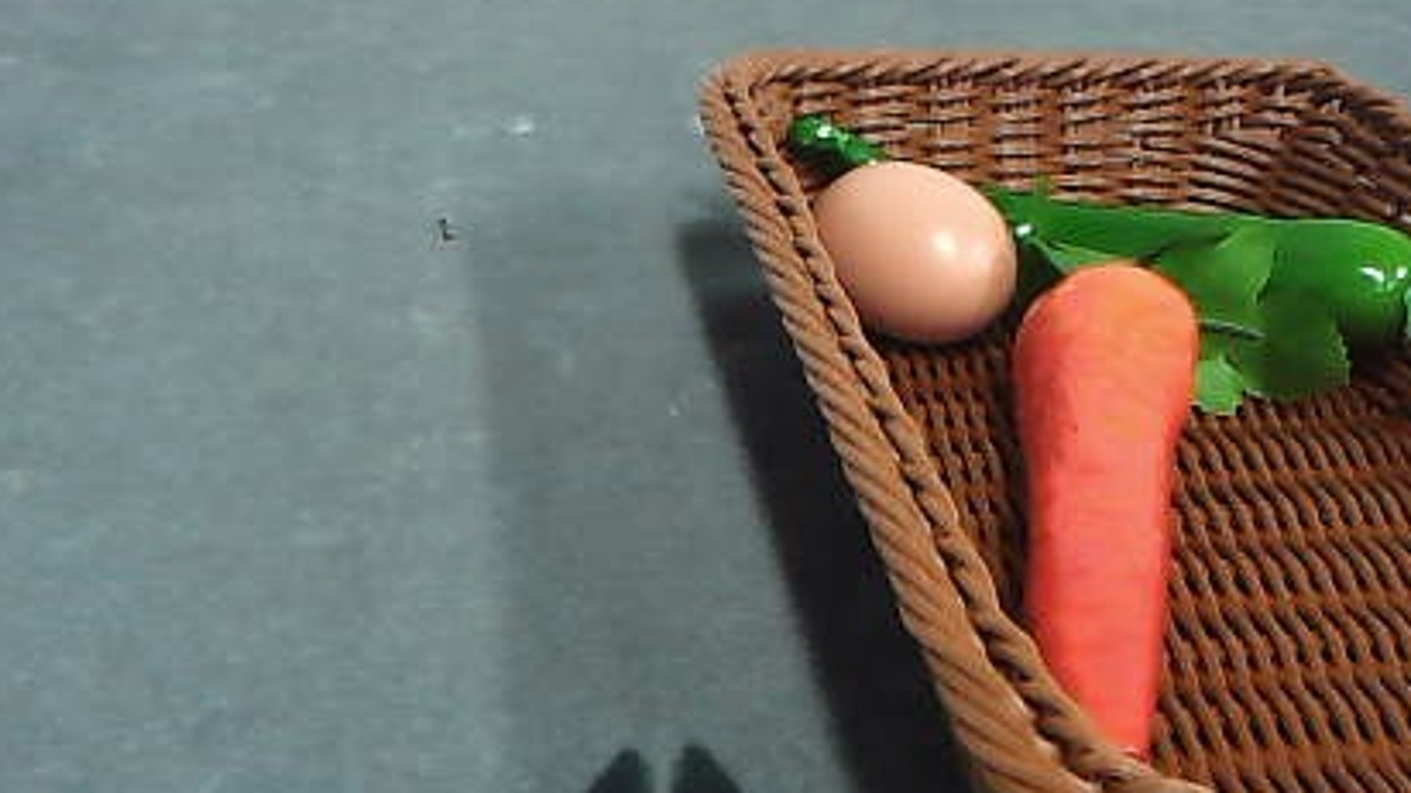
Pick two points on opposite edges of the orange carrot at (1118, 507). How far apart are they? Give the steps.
Actual span ≈ 2.8 cm
Edge pixels: (1027, 499), (1170, 513)
Apparent span = √((1170 − 1027)² + (513 − 499)²) = 144 px
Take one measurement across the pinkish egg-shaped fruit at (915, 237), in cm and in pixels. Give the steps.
Actual span ≈ 5.1 cm
Edge pixels: (879, 164), (967, 339)
Apparent span = √((967 − 879)² + (339 − 164)²) = 196 px
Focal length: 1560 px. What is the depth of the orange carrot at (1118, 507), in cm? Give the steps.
Distance = focal length × actual span ÷ apparent span = 1560 × 2.8 ÷ 144 = 30.3 cm
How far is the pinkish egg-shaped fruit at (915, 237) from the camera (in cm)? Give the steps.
Distance = focal length × actual span ÷ apparent span = 1560 × 5.1 ÷ 196 = 40.6 cm
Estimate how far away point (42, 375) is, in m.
0.398
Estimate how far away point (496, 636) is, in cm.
32.4
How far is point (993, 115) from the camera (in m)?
0.455
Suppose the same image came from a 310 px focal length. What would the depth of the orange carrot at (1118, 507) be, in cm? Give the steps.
Distance = focal length × actual span ÷ apparent span = 310 × 2.8 ÷ 144 = 6.0 cm
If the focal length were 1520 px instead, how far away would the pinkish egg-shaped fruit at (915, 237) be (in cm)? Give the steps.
Distance = focal length × actual span ÷ apparent span = 1520 × 5.1 ÷ 196 = 39.6 cm
